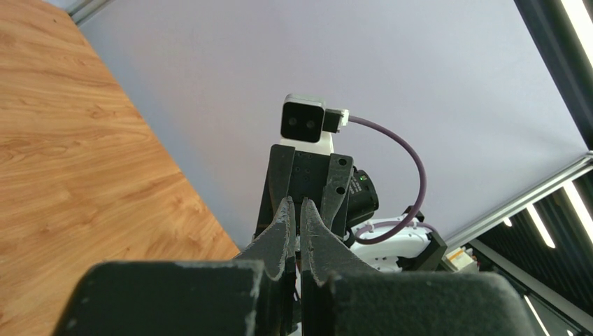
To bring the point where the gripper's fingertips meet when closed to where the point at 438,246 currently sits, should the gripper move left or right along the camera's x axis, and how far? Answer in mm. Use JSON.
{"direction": "right", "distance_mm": 224}

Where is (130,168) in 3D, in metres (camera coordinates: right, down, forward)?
(-0.323, -0.005, 0.566)

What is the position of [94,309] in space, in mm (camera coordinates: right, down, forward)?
(-22, 15, 32)

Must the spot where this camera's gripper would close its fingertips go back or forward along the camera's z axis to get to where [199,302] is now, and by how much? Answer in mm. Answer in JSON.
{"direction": "back", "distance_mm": 117}

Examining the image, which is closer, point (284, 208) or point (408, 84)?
point (284, 208)

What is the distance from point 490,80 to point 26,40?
96.2cm

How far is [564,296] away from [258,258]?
470.5 centimetres

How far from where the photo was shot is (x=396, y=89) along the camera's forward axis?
750mm

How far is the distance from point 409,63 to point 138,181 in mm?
661

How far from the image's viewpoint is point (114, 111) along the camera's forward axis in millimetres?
628

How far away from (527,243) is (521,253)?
0.673ft

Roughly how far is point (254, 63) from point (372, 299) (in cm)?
77.7

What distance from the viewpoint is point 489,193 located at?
796 millimetres

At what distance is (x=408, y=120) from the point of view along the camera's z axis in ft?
2.50

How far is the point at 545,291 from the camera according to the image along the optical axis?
11.723 ft

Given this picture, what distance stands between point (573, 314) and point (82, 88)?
4.67 metres

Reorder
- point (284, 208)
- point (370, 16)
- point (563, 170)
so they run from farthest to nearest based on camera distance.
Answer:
1. point (563, 170)
2. point (370, 16)
3. point (284, 208)

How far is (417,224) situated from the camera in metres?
0.51

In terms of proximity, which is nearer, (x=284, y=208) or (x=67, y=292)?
(x=284, y=208)

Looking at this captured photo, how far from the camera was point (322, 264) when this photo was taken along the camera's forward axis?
0.07 metres

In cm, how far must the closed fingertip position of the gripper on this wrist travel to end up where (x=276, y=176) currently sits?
11.7

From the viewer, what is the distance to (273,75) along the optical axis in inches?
29.56

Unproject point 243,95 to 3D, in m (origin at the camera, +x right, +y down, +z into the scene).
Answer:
(-0.148, -0.189, 0.758)

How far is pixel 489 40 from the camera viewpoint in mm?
722

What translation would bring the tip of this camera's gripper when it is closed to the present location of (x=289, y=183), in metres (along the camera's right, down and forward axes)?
(-0.010, -0.006, 0.127)

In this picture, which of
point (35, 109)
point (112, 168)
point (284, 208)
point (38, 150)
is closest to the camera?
point (284, 208)

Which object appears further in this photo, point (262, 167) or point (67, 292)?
point (262, 167)
